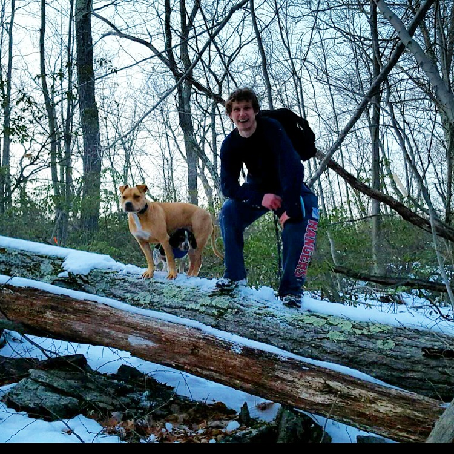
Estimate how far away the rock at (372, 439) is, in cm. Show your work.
Edge pixels: (356, 440), (386, 440)
True size ≈ 23.6 cm
Size in pixels = 386 − 356 = 30 px
Focal length ≈ 400 px
Depth = focal length × true size ÷ size in pixels = 400 × 23.6 ÷ 30 = 314.7 cm
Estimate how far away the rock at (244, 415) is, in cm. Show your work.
Edge pixels: (245, 402), (245, 425)
True size ≈ 20.3 cm
Size in pixels = 425 − 402 = 23 px
Depth = focal length × true size ÷ size in pixels = 400 × 20.3 ÷ 23 = 353.0 cm
